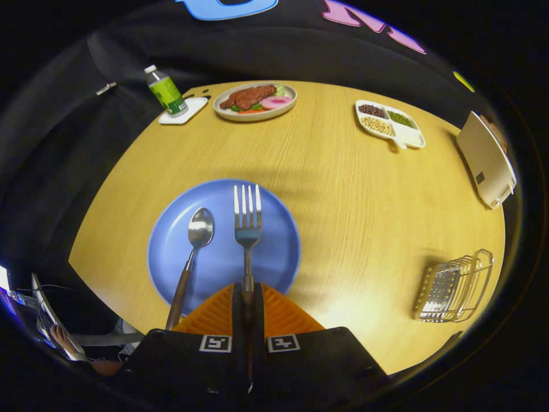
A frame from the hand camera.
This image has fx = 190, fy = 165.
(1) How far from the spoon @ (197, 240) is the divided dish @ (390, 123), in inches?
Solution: 17.9 in
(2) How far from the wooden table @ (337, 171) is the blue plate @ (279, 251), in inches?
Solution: 6.4 in
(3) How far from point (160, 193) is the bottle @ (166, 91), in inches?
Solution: 13.1 in
